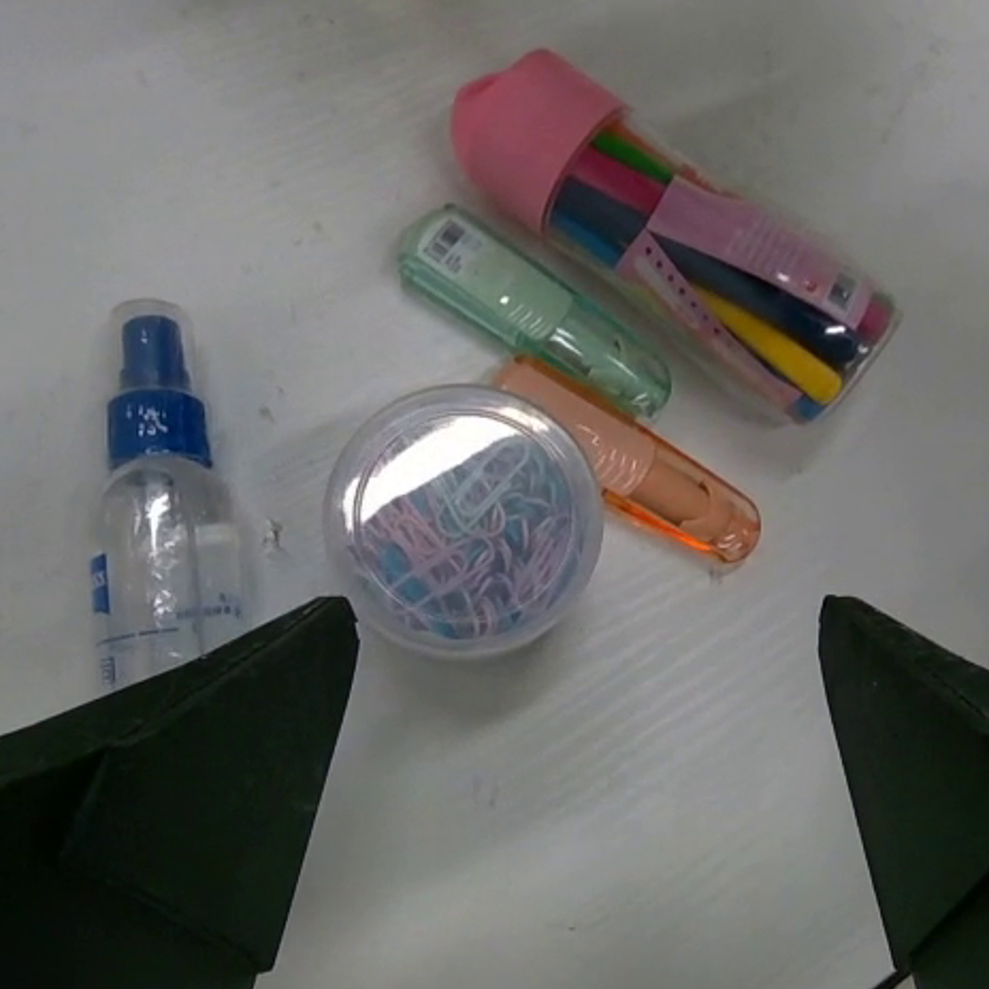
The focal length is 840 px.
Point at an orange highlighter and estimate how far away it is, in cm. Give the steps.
Position in the image: (653, 480)
Edges: (494, 378), (751, 549)
Span in pixels = √((751 - 494)² + (549 - 378)²) = 309 px
True span ≈ 8.5 cm
Distance = focal length · true span / span in pixels = 840 · 8.5 / 309 = 23.1 cm
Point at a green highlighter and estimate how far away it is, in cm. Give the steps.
Position in the image: (452, 256)
Edges: (410, 231), (667, 397)
Span in pixels = √((667 - 410)² + (397 - 231)²) = 306 px
True span ≈ 8.5 cm
Distance = focal length · true span / span in pixels = 840 · 8.5 / 306 = 23.3 cm
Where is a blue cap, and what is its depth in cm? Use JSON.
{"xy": [154, 416], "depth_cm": 19.7}
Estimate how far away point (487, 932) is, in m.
0.208
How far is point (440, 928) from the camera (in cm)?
20.6
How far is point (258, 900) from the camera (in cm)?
11.0
